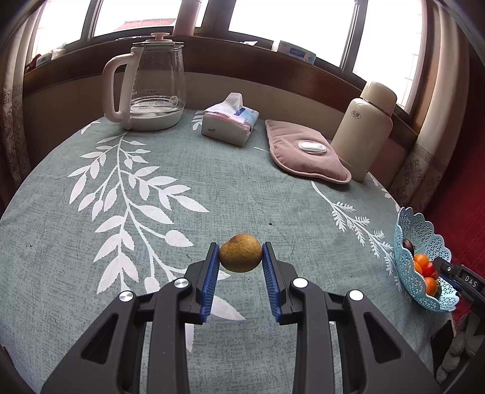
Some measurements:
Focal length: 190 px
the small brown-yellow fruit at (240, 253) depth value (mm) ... 108
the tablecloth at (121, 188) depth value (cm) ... 19.8
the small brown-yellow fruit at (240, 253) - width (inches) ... 1.1
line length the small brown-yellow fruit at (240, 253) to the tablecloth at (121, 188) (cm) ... 17.9
